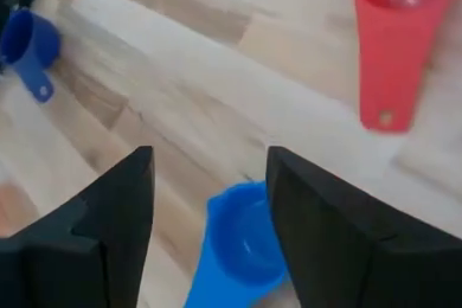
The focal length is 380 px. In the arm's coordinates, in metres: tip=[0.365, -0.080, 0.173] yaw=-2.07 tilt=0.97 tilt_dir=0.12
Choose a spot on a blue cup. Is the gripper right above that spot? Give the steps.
Blue cup: at (32, 46)
Where the gripper would land: (380, 212)
Gap right in the image ≈ -0.335 m
Gap up in the image ≈ 0.209 m
Image right, in the arm's axes = (cos(yaw), sin(yaw)) = (cos(-2.07), sin(-2.07)) = (-0.479, -0.878)
Image up, in the arm's axes = (-sin(yaw), cos(yaw)) = (0.878, -0.479)
Move = gap right · image right + gap up · image up = -0.335 · (-0.479, -0.878) + 0.209 · (0.878, -0.479) = (0.344, 0.194) m
Goal = tip + move = (0.365, -0.080) + (0.344, 0.194) = (0.709, 0.114) m
Distance to move = √(0.344² + 0.194²) = 0.395 m
Lined up (within 0.02 m)? 0.395 ≥ 0.02, so no
